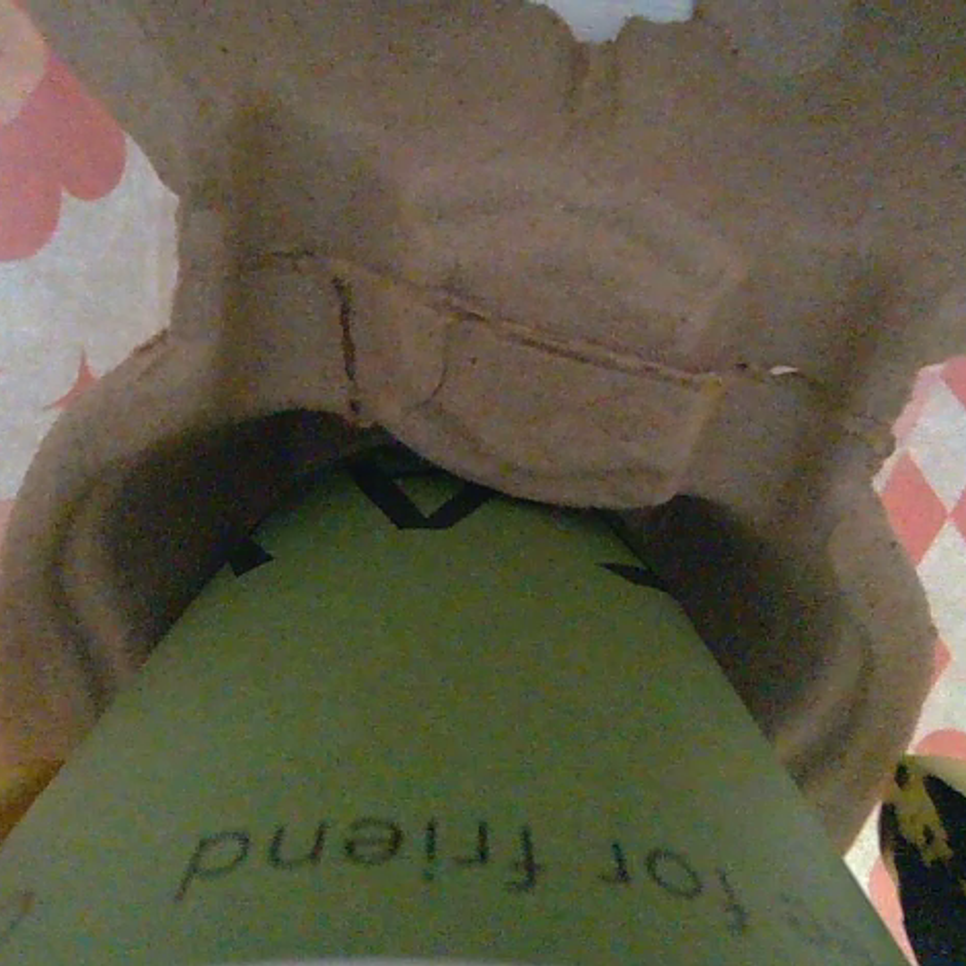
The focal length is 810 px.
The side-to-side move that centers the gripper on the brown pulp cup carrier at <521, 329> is 0.4 centimetres to the right.
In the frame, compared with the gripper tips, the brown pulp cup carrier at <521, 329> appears higher.
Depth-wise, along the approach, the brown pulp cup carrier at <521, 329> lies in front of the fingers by 2.5 centimetres.
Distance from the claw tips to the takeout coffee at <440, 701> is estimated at 2.7 centimetres.
